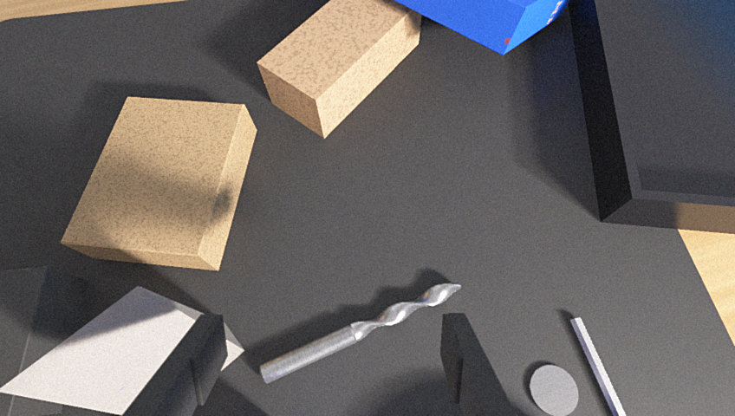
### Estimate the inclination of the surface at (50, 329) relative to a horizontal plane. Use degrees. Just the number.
90

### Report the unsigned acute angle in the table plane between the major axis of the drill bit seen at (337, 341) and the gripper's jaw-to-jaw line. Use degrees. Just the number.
23

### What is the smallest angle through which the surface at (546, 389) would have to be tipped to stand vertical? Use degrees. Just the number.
90

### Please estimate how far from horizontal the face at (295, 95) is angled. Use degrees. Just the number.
90

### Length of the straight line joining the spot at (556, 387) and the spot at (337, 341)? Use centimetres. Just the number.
10.0

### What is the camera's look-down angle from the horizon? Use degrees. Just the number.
65

